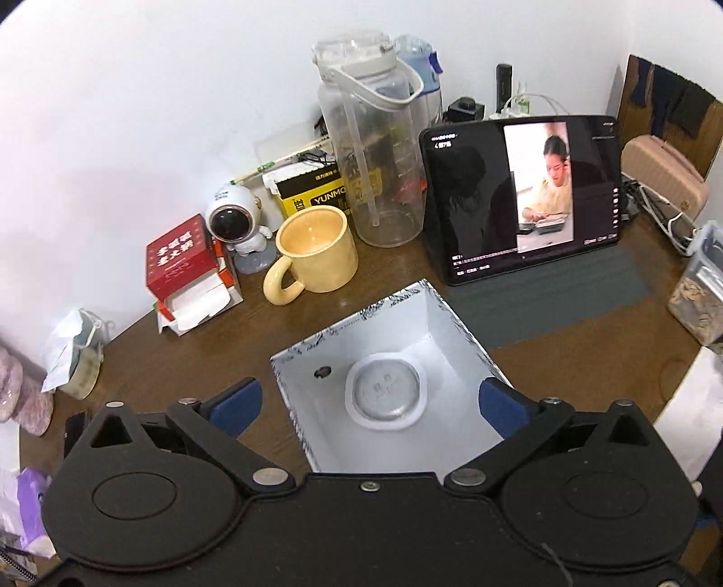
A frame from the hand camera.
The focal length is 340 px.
**Tell me the distance between pixel <244, 118> and pixel <425, 118>. [centimetres] Leave out the unit.**
24.8

**What's the distance to pixel <125, 104> from the camera position? [centimetres] Leave out the unit.**
28.8

**What's the range from the camera to pixel <122, 204>? [centimetres] Leave out the unit.**
36.8

**If I'm looking through this camera, how far away is pixel <371, 308>? [centimetres] Leave out the unit.**
28.5

**Depth order question: does pixel <425, 118> come after pixel <364, 71> going away from the camera? Yes or no?**
Yes.

**Distance of pixel <93, 349> from camera < 20 centimeters? Yes or no?**
No.

